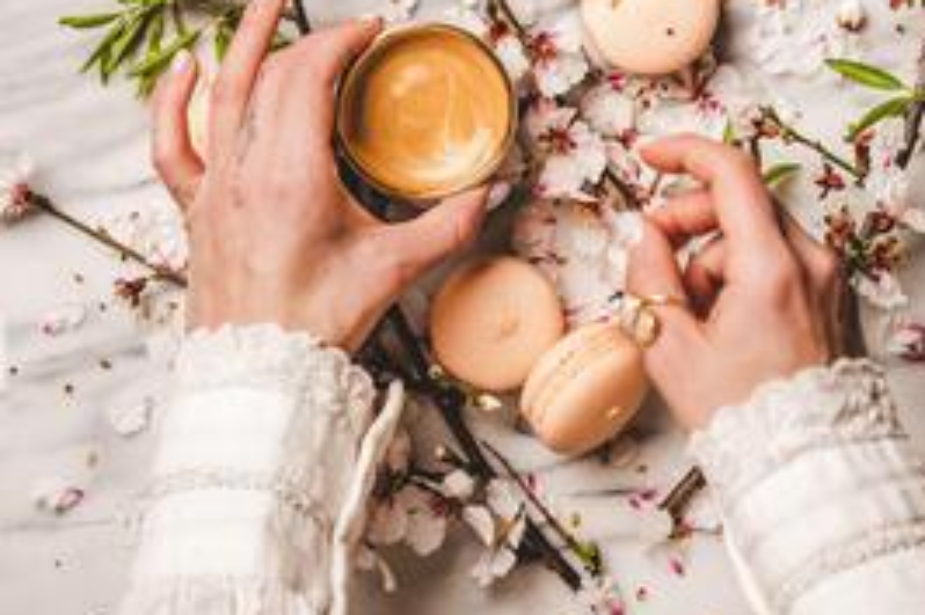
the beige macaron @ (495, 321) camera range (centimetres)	87.2
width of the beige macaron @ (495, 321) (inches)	1.7
